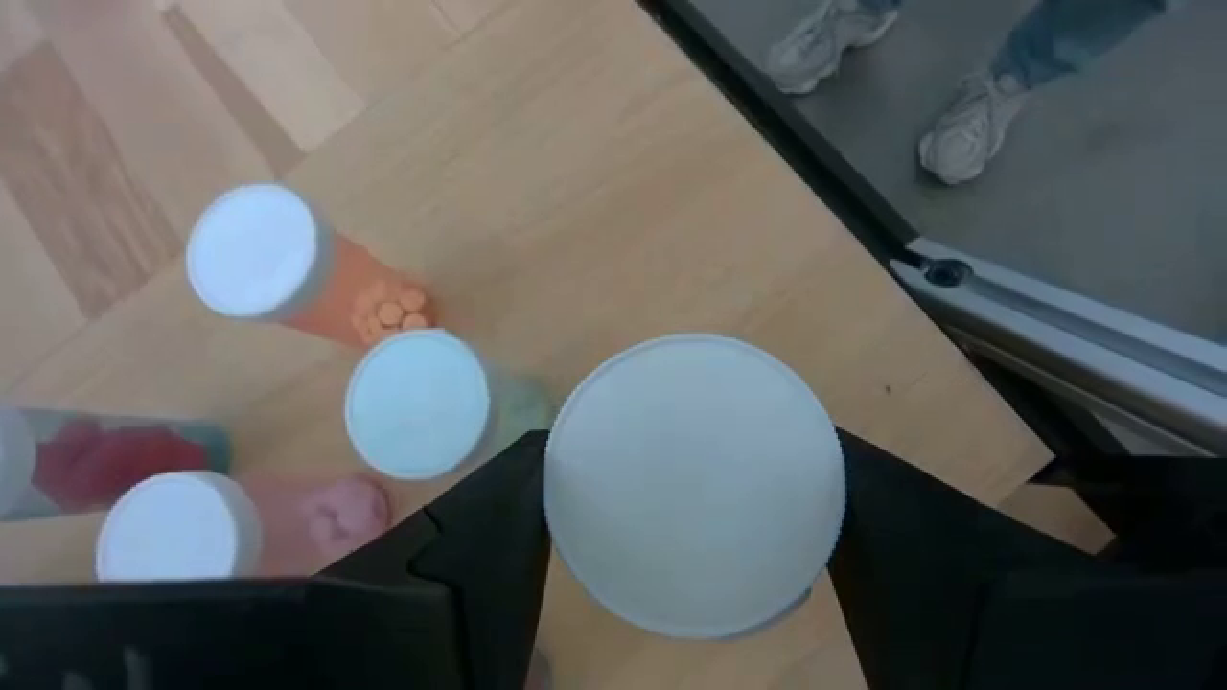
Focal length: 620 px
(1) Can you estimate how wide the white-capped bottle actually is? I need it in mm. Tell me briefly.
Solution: Maybe 43 millimeters.
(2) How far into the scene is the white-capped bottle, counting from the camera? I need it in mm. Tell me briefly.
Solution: Roughly 87 millimeters.
